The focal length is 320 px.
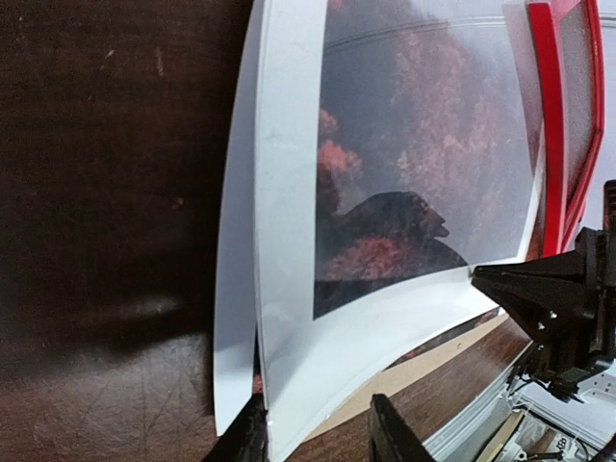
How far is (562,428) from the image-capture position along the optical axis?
59.3cm

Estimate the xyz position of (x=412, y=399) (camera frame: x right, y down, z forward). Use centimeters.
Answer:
(7.9, 13.1, 23.7)

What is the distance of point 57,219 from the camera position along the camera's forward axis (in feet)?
0.234

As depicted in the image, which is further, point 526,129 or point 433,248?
point 526,129

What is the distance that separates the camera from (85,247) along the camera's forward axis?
79mm

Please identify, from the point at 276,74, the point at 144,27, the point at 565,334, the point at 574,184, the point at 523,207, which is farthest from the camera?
the point at 574,184

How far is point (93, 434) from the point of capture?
0.299 feet

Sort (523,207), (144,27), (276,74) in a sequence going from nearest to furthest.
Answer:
(144,27), (276,74), (523,207)

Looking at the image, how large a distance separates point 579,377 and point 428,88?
0.202 meters

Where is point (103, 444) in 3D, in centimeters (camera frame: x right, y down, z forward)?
(-8.7, 8.3, 9.4)

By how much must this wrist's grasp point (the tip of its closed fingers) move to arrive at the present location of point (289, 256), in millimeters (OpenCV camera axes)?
(-11, -47, 22)

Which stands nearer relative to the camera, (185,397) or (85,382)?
(85,382)

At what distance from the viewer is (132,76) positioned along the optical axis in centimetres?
7.3

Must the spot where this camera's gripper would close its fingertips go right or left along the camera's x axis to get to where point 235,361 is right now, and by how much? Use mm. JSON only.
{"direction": "left", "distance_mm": 33}

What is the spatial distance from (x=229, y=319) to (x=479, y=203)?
17.1 centimetres

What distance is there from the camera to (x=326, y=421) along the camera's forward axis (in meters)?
0.168

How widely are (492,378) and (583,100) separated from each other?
0.466 meters

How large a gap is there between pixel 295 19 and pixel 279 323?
11.0 cm

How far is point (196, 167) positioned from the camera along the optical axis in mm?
93

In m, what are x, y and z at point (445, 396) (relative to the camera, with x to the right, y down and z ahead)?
(0.131, 0.157, 0.286)

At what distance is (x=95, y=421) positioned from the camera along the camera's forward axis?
0.298 feet

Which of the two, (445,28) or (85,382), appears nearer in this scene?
(85,382)

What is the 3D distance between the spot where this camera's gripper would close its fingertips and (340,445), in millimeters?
134

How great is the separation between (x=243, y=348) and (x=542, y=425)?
165.5 centimetres

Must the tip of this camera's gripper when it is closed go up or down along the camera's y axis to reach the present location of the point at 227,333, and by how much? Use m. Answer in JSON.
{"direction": "up", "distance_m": 0.019}

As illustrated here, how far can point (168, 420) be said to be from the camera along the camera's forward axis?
110 mm

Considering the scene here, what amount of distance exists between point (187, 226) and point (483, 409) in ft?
1.786
